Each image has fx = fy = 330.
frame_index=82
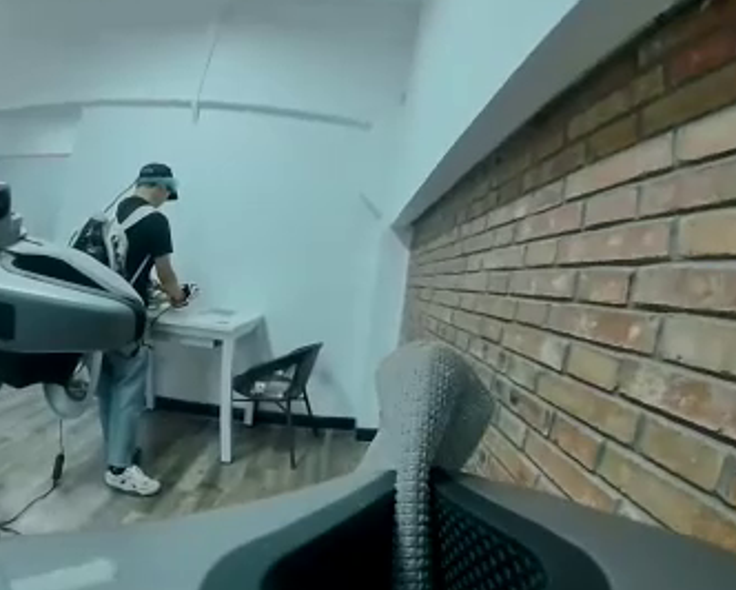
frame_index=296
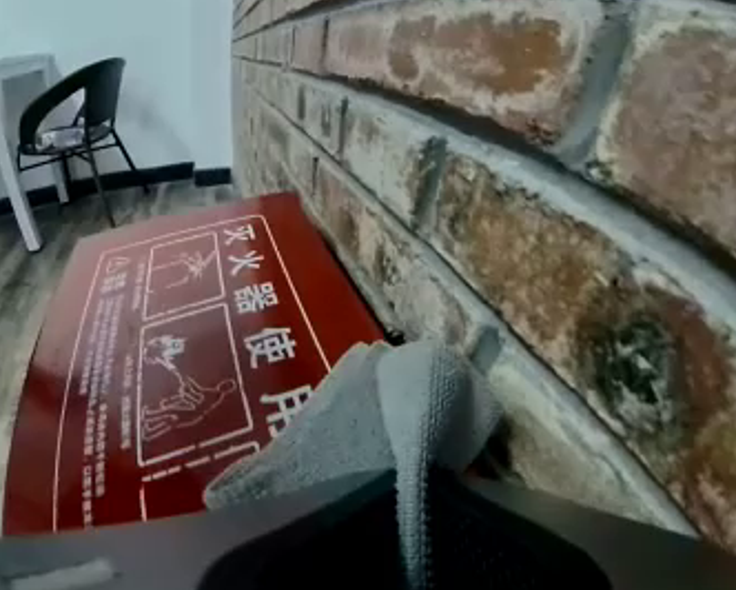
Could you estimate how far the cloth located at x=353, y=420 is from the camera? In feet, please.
Around 0.4 ft.
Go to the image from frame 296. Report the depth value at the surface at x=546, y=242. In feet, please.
Somewhere near 0.3 ft.
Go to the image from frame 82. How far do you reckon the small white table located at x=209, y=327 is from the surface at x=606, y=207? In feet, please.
Estimated: 5.7 ft.
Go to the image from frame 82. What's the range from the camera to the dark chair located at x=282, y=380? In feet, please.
It's about 6.2 ft away.
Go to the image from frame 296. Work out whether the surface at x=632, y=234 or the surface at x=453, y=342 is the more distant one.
My answer is the surface at x=453, y=342.
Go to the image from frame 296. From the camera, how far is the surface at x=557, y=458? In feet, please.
0.3 ft or so.
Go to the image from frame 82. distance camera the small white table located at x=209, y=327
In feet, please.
The small white table located at x=209, y=327 sits about 5.5 ft away.
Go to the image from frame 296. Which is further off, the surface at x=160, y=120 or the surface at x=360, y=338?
The more distant is the surface at x=160, y=120.
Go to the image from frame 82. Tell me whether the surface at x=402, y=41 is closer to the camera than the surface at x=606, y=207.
no
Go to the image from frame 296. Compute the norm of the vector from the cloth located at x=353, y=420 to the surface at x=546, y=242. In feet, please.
approx 0.3 ft
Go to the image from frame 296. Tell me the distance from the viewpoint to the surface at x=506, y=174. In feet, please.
It's roughly 0.3 ft from the lens.
